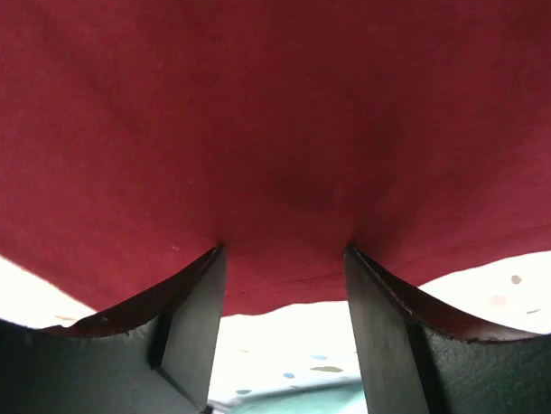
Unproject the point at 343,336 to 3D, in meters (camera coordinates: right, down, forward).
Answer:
(0.042, 0.079, 0.215)

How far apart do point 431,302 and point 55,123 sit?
0.395 ft

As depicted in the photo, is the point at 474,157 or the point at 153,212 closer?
the point at 474,157

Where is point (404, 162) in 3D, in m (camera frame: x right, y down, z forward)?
(0.040, -0.014, 0.110)

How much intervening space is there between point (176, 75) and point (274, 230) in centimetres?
7.0

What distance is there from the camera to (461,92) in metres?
0.09

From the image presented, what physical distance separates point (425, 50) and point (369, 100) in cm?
1.8

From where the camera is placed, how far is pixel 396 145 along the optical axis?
10.6cm

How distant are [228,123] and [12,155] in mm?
79

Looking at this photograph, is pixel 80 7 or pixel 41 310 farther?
pixel 41 310

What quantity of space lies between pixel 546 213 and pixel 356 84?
0.277 feet

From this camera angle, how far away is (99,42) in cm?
9.0

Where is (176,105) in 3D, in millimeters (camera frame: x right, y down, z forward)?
(-28, -29, 102)

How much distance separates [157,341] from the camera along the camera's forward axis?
0.233ft

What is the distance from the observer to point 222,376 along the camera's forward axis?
302 mm

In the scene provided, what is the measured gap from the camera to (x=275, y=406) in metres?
0.31

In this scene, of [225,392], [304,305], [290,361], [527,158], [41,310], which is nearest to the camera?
[527,158]

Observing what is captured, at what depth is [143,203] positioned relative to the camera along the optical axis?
0.14m

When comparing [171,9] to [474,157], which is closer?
[171,9]

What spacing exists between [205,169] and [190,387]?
0.216 ft

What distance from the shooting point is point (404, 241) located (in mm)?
140

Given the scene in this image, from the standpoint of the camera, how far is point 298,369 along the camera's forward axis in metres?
0.27

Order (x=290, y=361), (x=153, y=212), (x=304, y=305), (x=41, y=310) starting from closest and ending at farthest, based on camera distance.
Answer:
1. (x=153, y=212)
2. (x=304, y=305)
3. (x=41, y=310)
4. (x=290, y=361)
